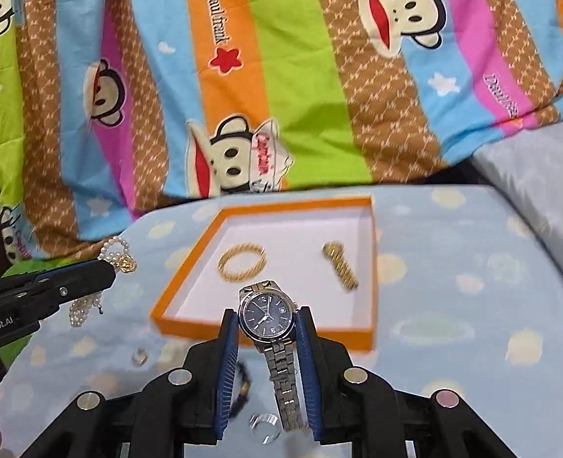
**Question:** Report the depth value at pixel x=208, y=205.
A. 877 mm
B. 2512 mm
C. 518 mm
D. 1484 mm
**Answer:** C

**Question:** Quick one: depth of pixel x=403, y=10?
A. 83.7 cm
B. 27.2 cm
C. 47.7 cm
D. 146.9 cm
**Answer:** C

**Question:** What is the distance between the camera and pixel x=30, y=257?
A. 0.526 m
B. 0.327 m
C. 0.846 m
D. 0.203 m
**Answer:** A

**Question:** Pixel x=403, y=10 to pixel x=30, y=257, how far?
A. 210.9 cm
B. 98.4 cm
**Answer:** B

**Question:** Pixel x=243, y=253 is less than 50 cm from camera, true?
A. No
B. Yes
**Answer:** B

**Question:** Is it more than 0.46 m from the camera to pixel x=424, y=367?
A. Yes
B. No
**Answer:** B

